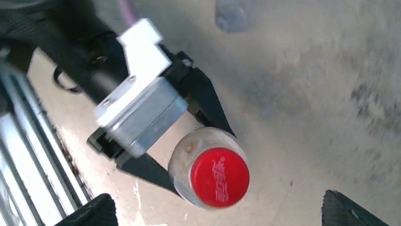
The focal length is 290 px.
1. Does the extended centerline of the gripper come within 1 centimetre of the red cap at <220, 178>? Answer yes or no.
No.
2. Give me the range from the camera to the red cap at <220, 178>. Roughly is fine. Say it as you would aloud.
Fourteen centimetres.
